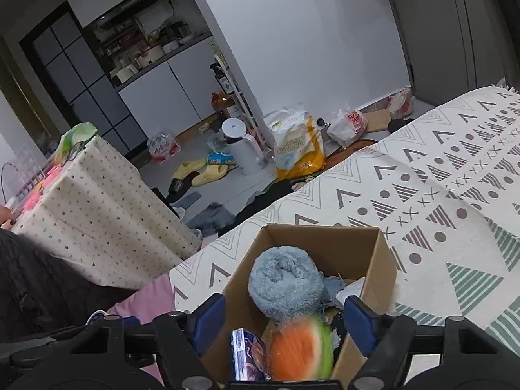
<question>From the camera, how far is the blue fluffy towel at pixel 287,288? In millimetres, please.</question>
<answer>294 mm.</answer>
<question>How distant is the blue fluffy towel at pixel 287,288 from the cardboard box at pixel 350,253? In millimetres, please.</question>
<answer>85 mm.</answer>
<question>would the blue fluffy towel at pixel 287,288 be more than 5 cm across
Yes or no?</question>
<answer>Yes.</answer>
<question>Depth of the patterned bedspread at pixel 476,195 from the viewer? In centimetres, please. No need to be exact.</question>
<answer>37 cm.</answer>
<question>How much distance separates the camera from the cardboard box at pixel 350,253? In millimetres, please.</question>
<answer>326 mm.</answer>
